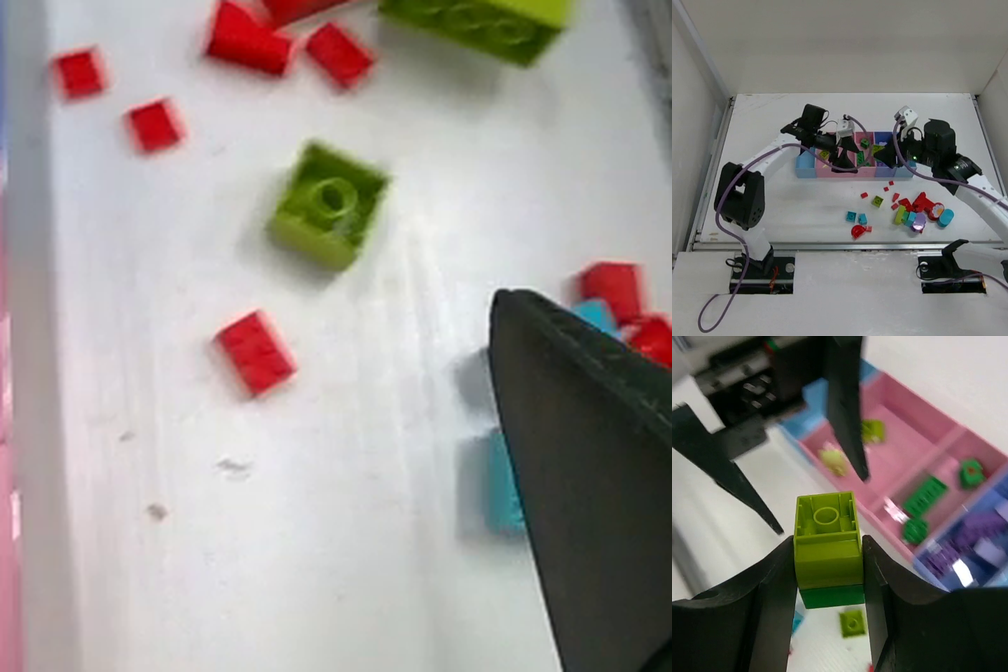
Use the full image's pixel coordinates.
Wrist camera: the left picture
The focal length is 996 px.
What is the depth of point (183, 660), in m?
0.290
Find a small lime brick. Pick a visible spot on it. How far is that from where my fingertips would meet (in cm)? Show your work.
Where the fingertips would meet: pixel (204, 312), depth ≈ 14.9 cm
Small lime brick: pixel (330, 203), depth ≈ 33.7 cm
Forward = object depth − fingertip depth = 33.7 − 14.9 = 18.8 cm
Right of the fingertips ≈ 3.6 cm
Down from the fingertips ≈ -1.6 cm
Straight-line distance = √(forward² + right² + down²) = √(18.8² + 3.6² + (-1.6)²) = 19.2 cm
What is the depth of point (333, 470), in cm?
31.7
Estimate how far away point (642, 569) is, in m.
0.092
